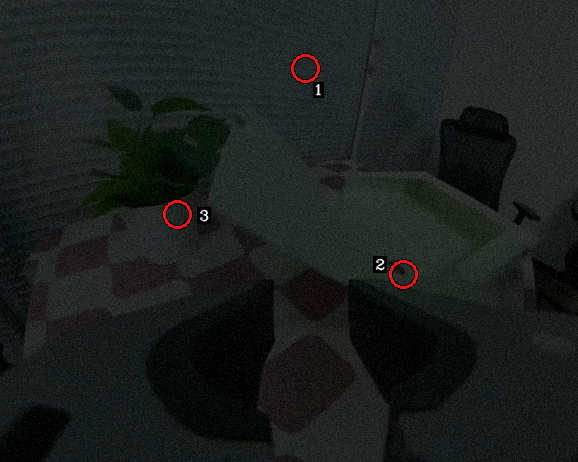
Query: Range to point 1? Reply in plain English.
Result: Roughly 457 mm.
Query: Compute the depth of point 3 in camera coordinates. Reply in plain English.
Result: Roughly 240 mm.
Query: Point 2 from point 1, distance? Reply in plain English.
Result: The distance is about 539 mm.
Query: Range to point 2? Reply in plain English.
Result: 274 mm, roughly.
